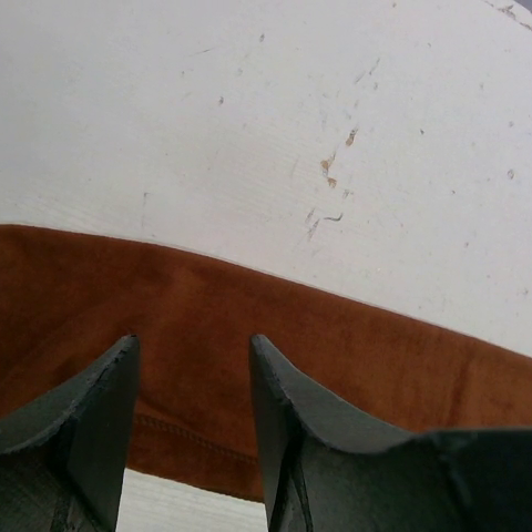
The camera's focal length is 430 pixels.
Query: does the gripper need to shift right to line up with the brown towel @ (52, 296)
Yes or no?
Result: No
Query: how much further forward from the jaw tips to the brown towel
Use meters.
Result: 0.087 meters
